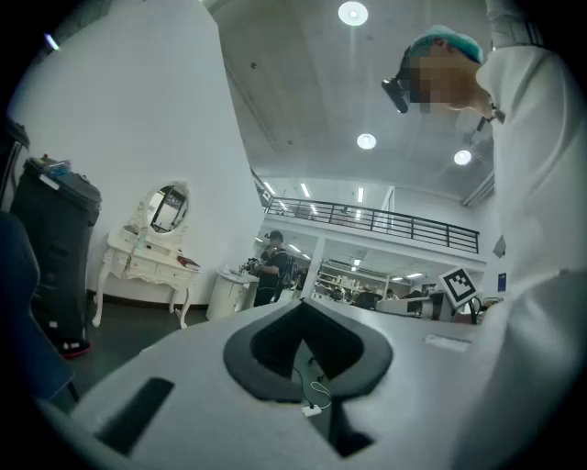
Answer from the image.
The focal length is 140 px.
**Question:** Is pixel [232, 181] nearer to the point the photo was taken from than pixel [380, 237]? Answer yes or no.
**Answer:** yes

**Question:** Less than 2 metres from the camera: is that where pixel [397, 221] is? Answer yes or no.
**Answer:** no

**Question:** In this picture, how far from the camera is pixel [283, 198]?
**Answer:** 5.53 metres

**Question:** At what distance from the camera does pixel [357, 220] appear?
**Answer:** 4.33 metres

